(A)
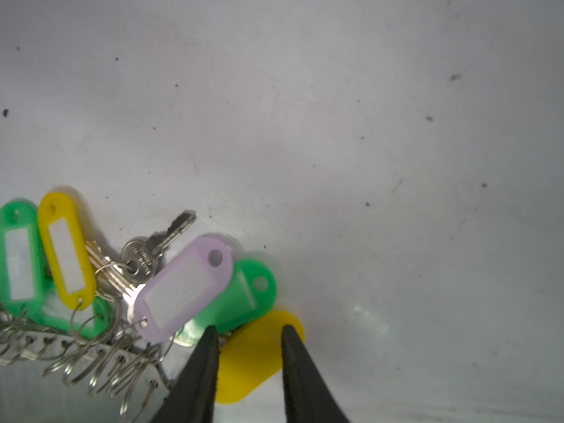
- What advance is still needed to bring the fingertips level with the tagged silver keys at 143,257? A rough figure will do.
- 1 in.
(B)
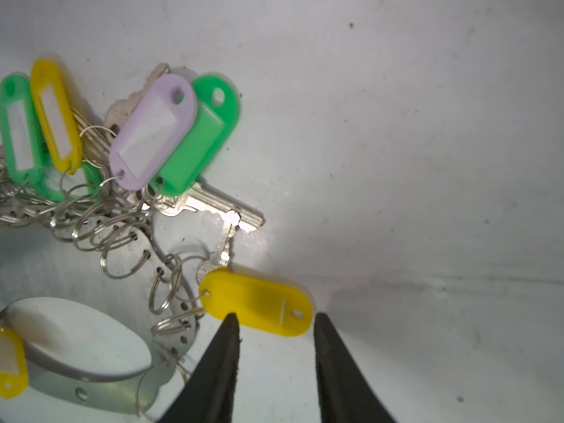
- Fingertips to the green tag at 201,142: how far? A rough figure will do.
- 3 in.
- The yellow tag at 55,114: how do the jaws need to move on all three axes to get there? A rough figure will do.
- 4 in to the left, 3 in up and 2 in forward.
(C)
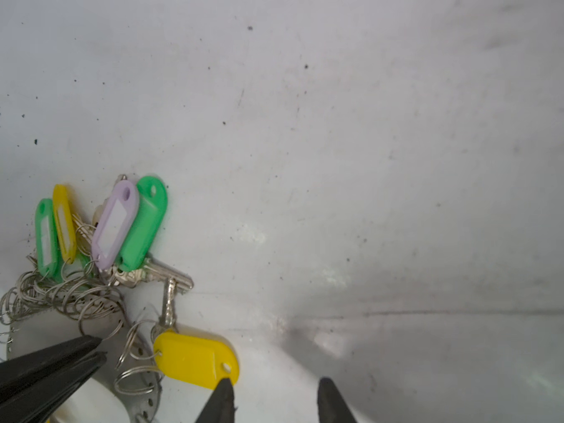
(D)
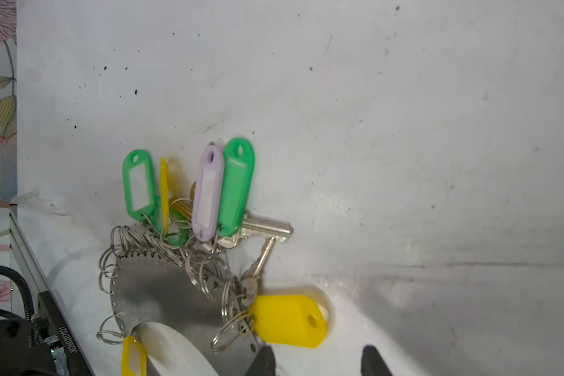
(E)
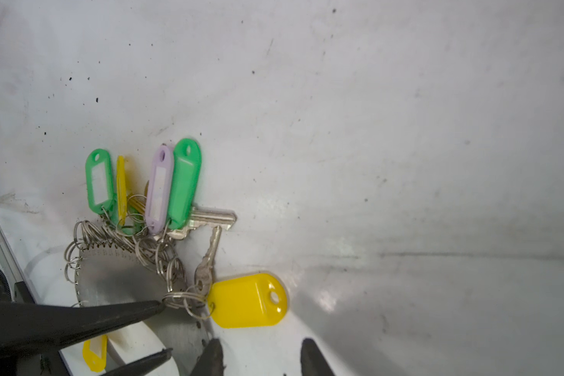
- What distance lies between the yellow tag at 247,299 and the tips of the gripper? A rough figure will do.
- 1 in.
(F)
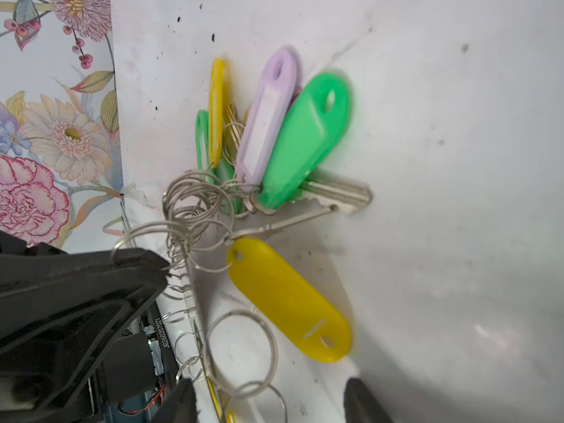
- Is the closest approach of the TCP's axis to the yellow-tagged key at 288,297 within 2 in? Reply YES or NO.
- YES.
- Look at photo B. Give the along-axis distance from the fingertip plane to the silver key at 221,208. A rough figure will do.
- 1 in.
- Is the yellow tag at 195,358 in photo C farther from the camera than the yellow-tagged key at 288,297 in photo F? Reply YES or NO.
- YES.
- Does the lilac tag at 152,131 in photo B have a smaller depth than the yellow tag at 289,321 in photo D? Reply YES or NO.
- YES.
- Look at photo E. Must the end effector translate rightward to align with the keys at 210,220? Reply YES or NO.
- NO.
